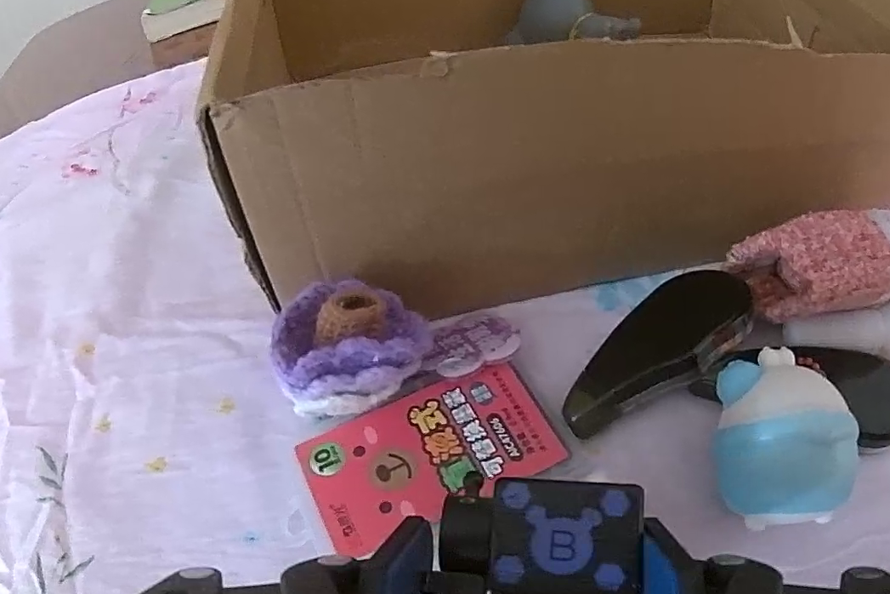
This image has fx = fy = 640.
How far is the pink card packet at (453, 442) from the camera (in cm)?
20.0
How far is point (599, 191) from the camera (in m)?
0.200
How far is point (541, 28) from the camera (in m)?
0.317
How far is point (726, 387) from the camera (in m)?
0.183
